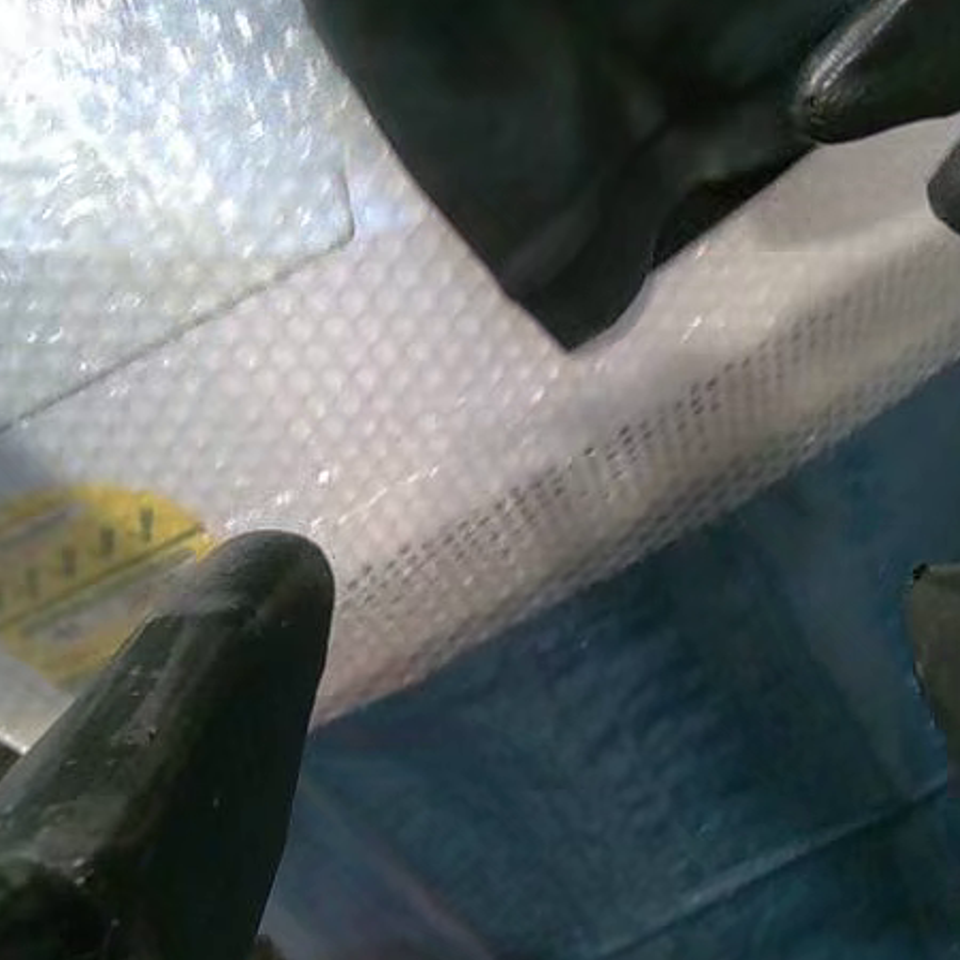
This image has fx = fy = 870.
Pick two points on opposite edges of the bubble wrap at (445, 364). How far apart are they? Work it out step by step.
Real size ≈ 21.0 cm
Edges: (280, 57), (568, 592)
Size in pixels = √((568 − 280)² + (592 − 57)²) = 608 px
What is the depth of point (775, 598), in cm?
39.0
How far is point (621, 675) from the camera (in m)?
0.376
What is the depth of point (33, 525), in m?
0.247
